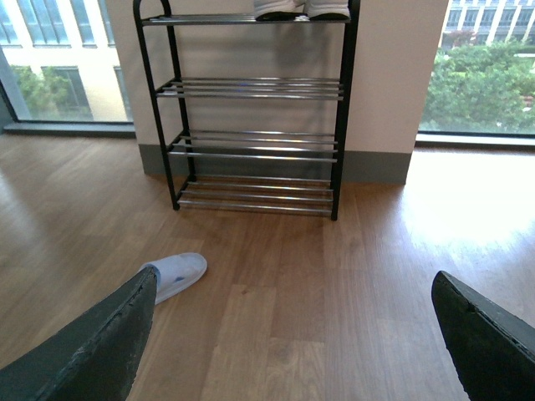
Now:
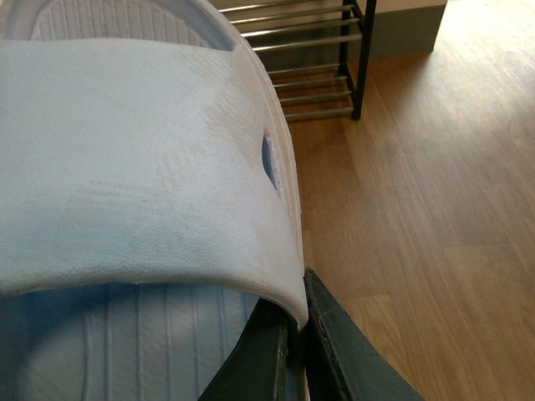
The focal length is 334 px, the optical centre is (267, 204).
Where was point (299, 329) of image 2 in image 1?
on the gripper
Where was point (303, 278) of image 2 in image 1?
on the gripper
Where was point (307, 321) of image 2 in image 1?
on the gripper
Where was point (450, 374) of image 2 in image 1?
out of view
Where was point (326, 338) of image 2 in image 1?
on the gripper
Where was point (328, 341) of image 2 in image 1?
on the gripper
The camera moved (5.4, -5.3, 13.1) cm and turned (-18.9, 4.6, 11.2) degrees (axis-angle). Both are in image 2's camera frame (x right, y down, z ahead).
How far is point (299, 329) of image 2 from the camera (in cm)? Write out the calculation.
Same point in image 1: it moves with the camera, so can't triangulate
Depth ≈ 7.7 cm
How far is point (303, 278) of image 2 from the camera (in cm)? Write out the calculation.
Same point in image 1: it moves with the camera, so can't triangulate
Depth ≈ 8.4 cm
